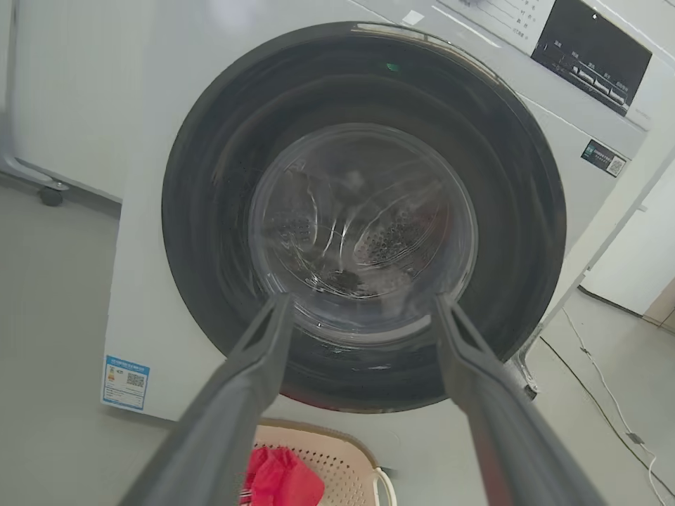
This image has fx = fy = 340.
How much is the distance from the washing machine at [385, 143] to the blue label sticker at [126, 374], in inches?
About 20.4 inches, straight-line.
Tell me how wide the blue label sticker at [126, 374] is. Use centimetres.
About 6.7 centimetres, judging by the image.
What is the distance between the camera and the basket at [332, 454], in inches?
That's 21.9 inches.
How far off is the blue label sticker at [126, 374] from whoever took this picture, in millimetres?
The depth is 522 millimetres.
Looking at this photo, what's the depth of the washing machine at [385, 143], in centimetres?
40.8 centimetres, roughly.
